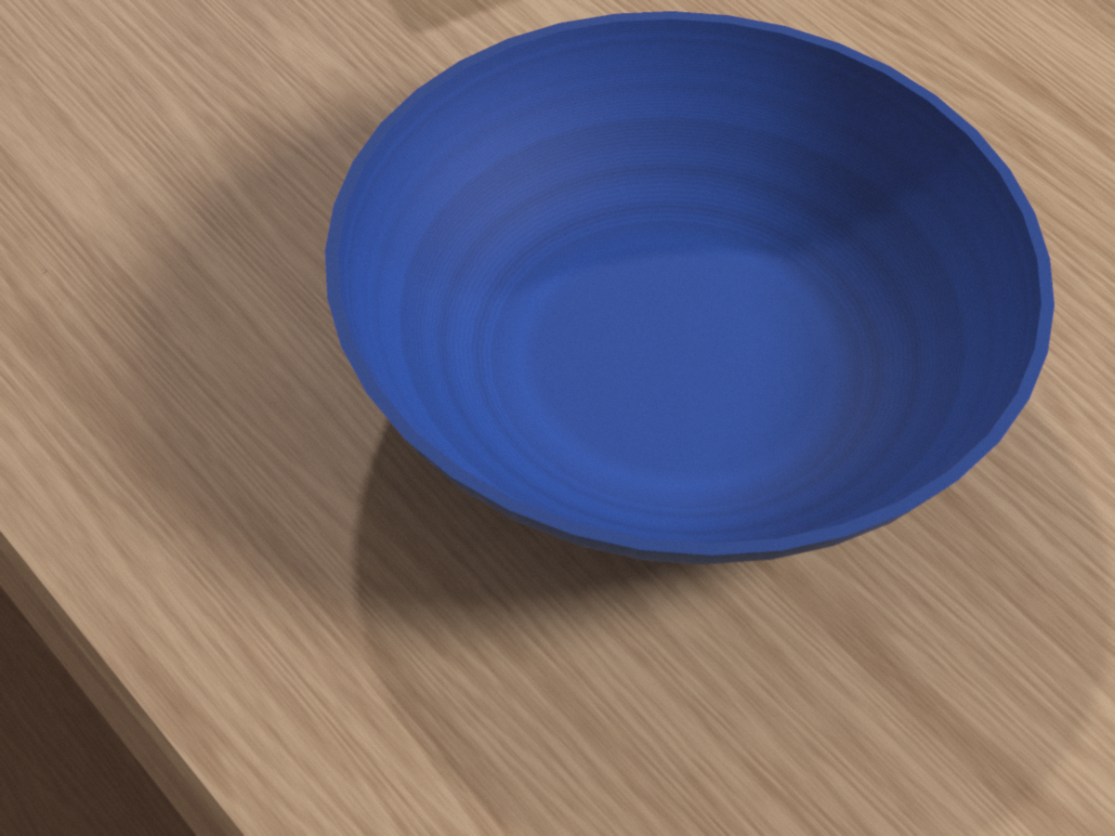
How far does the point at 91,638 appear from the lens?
46.7 cm

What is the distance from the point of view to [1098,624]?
0.478m

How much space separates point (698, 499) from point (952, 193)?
0.101 m

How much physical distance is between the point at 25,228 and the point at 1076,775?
289 millimetres

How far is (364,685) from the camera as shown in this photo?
1.516 ft

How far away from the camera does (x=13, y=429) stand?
1.647 feet

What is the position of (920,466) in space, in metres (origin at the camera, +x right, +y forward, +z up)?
(0.081, 0.477, -0.011)

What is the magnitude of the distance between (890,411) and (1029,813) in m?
0.103

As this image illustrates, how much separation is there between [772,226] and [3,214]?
19.7 centimetres

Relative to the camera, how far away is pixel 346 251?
489mm

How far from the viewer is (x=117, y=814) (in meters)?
1.220

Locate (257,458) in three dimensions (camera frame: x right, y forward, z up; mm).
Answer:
(-70, 499, -9)

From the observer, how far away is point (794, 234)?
53.9 cm

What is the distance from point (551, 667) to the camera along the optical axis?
467mm

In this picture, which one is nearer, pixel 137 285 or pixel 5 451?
pixel 5 451

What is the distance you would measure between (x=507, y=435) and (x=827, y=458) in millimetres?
75

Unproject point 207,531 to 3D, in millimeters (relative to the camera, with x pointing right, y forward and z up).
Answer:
(-80, 486, -26)

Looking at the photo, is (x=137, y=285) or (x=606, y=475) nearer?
(x=606, y=475)

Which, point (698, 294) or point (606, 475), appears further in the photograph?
point (698, 294)

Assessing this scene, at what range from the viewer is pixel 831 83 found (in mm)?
535

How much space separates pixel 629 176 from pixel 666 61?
3.0 centimetres
